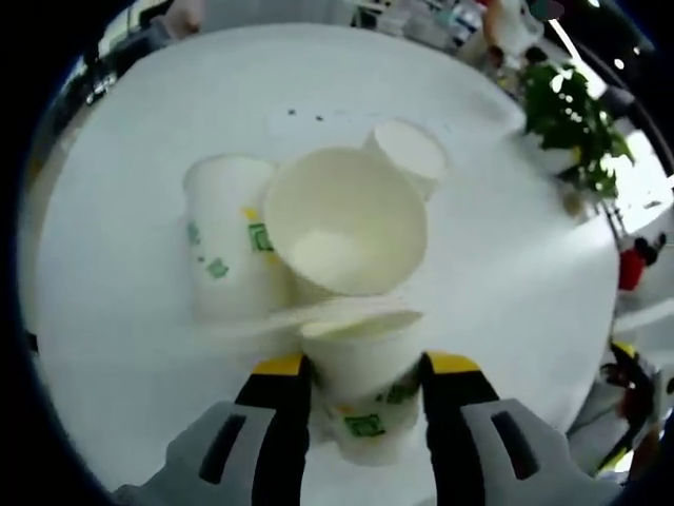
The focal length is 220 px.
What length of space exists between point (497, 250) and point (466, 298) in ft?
0.288

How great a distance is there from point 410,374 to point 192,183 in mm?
152

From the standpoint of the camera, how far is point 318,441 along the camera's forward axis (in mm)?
121

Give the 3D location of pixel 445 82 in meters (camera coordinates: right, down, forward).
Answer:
(0.214, -0.439, 0.401)

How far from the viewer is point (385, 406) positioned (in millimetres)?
89

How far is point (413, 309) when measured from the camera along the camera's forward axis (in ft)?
0.580

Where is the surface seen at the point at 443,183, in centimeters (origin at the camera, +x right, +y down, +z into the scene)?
(9.8, -8.8, 24.0)

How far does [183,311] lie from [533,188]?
21.98 inches

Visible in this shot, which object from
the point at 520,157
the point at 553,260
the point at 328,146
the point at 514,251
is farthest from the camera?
the point at 520,157

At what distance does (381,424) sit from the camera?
0.295 feet

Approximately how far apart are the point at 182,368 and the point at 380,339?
146 millimetres

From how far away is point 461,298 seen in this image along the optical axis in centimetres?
19.5

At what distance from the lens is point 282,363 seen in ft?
0.306

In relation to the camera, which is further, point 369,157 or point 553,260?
point 553,260

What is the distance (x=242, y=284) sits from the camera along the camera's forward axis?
3.92 inches

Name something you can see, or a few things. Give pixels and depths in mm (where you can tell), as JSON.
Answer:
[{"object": "tipped cup", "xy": [344, 219]}, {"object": "paper cup", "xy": [363, 396], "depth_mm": 87}, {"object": "printed cup", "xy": [224, 242], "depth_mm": 97}]

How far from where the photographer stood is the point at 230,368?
12.3cm

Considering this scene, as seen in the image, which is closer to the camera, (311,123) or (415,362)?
(415,362)
